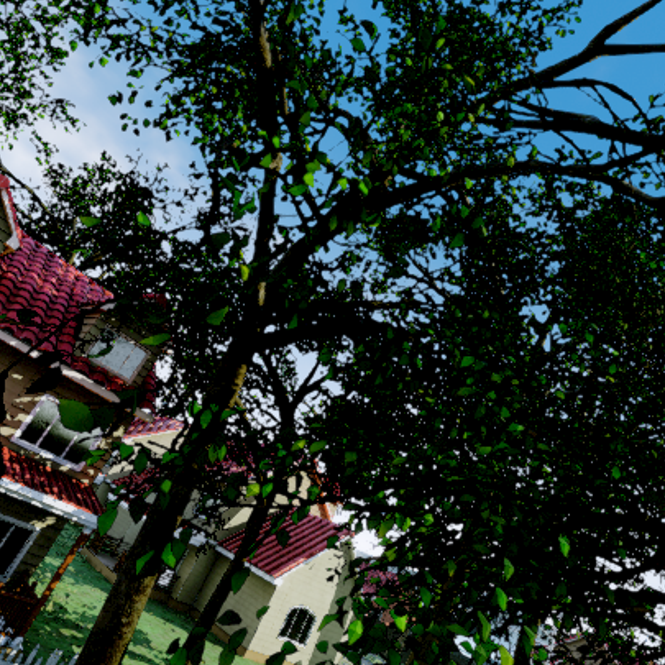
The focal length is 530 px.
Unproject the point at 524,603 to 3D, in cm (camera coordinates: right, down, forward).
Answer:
(157, 218, 423)

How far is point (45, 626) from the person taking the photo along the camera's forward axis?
644 inches

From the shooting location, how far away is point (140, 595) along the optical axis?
9653mm

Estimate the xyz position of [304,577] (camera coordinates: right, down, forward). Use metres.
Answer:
(-1.22, 11.60, 25.65)

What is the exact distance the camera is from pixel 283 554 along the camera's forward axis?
2598 centimetres

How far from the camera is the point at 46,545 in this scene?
49.0 ft

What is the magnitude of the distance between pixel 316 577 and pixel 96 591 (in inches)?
378

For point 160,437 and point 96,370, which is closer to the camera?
point 96,370

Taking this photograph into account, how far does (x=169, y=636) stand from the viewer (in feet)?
70.7

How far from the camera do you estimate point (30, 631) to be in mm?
15479

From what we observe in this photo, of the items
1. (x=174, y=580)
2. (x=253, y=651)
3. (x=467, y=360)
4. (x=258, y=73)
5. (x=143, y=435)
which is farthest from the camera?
(x=143, y=435)

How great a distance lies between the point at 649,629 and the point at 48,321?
1816cm

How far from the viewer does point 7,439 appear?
47.0ft

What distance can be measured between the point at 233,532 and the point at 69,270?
1688 centimetres

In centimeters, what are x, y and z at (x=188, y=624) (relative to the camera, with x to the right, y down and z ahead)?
(-642, 1317, 2485)

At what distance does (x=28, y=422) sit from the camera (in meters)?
14.6

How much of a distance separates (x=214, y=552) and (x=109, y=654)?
65.4ft

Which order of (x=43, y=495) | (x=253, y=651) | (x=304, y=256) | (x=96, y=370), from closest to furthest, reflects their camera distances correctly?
(x=304, y=256)
(x=43, y=495)
(x=96, y=370)
(x=253, y=651)

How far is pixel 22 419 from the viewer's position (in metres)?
14.5

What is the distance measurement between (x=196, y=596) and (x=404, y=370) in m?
23.8

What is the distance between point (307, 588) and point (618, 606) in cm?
2374

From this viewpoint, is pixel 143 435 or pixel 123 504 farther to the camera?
pixel 143 435

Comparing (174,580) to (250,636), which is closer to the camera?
(250,636)
